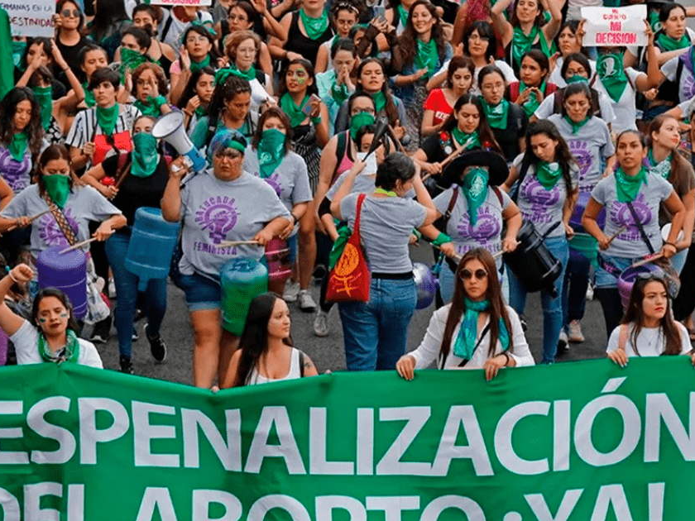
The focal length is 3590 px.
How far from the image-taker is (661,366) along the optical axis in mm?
17358

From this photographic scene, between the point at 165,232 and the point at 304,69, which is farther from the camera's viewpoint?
the point at 304,69

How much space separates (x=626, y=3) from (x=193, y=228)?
13626 millimetres

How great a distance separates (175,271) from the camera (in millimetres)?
22944

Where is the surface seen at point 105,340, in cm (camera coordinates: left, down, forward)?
(167, 55, 2473)

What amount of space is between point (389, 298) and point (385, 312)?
0.09m

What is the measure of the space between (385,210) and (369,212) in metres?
0.10

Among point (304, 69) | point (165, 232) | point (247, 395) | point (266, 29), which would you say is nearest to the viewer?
point (247, 395)

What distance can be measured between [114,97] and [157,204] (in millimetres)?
2284

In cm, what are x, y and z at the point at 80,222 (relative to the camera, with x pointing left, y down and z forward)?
(170, -24, 2288)

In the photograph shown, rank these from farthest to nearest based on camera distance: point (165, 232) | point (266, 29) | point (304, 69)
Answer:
point (266, 29) → point (304, 69) → point (165, 232)

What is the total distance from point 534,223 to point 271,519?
20.8 feet

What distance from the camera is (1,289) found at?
18750 millimetres

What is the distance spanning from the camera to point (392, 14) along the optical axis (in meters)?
32.0

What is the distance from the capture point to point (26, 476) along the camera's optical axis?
17551 millimetres

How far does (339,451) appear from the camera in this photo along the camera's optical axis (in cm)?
1739

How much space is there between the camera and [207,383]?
21.5 m

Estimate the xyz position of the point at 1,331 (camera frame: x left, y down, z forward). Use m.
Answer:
(1.91, 0.39, 19.81)

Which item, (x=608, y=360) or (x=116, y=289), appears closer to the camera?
(x=608, y=360)

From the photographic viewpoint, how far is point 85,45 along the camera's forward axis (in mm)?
28829

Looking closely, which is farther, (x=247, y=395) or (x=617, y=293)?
(x=617, y=293)

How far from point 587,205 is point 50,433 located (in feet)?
22.9

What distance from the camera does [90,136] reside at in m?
25.7
